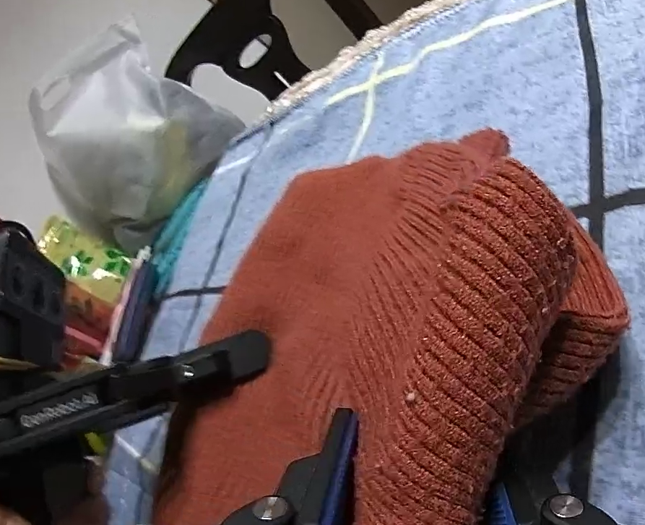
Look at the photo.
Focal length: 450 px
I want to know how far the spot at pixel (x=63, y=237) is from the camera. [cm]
70.8cm
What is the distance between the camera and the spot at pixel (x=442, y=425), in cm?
7.3cm
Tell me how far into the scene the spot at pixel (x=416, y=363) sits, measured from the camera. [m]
0.079m
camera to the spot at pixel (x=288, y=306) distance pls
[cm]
19.2cm
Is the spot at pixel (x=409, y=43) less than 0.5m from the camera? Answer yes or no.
yes
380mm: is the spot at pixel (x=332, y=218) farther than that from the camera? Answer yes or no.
no
